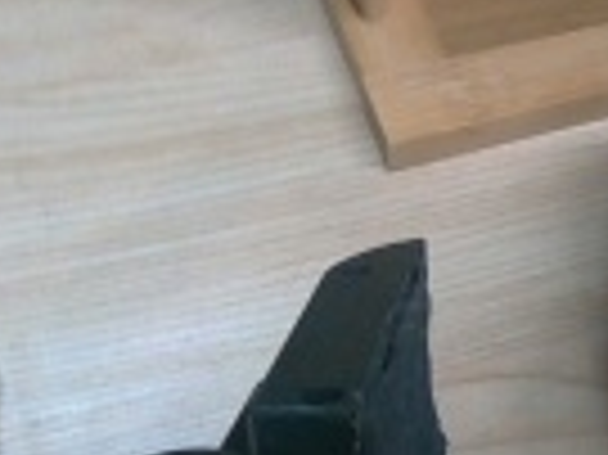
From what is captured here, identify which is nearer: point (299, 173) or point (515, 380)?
point (515, 380)

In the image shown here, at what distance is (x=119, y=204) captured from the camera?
22.4cm

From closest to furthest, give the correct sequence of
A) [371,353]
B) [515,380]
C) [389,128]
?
[371,353]
[515,380]
[389,128]

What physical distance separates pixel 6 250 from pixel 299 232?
59mm

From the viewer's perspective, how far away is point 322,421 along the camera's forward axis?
7.5 centimetres

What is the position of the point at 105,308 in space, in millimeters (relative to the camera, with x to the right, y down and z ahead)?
(-38, 17, 209)

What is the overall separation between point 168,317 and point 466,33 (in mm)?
97

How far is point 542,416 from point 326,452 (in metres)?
0.122

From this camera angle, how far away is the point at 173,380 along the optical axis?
19.9 cm

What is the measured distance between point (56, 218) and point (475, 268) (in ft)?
0.292

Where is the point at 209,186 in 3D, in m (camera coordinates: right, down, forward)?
(-0.019, -0.008, 0.225)

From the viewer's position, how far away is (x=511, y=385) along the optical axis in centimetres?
19.1

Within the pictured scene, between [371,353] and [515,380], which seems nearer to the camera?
[371,353]

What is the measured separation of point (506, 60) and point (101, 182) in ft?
0.309

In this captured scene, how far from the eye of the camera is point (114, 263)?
215mm

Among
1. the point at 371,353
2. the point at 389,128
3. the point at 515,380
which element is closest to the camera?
the point at 371,353

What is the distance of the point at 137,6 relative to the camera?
258mm

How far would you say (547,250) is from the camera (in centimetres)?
20.8

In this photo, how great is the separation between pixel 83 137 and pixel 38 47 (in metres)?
0.031

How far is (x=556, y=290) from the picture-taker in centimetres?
20.2

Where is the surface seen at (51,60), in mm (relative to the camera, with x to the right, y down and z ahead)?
(-56, -38, 249)

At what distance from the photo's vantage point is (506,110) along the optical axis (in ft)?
0.720
